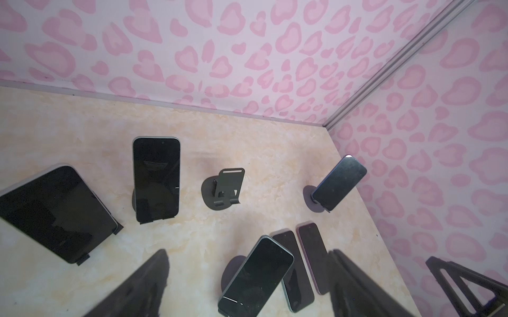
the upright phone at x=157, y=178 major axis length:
0.144 meters
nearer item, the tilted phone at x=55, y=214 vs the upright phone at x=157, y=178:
The tilted phone
